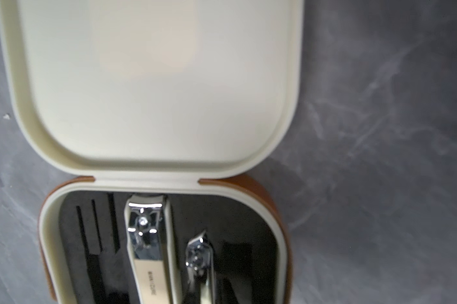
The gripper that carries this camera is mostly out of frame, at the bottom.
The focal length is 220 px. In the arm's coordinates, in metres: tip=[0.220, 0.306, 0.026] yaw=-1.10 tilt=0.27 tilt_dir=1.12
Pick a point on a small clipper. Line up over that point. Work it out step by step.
Small clipper: at (200, 258)
Where the gripper would land: (198, 293)
Gap right in the picture ≈ 0.001 m
Gap up in the picture ≈ 0.017 m
Picture right, in the arm's axes = (cos(yaw), sin(yaw)) = (cos(-1.10), sin(-1.10)) = (0.454, -0.891)
Picture up, in the arm's axes = (-sin(yaw), cos(yaw)) = (0.891, 0.454)
Move = gap right × picture right + gap up × picture up = 0.001 × (0.454, -0.891) + 0.017 × (0.891, 0.454) = (0.016, 0.007) m
New position = tip + move = (0.220, 0.306) + (0.016, 0.007) = (0.236, 0.313) m
Length of the move = √(0.016² + 0.007²) = 0.017 m
Lined up before moving (within 0.02 m)? 0.017 < 0.02, so yes
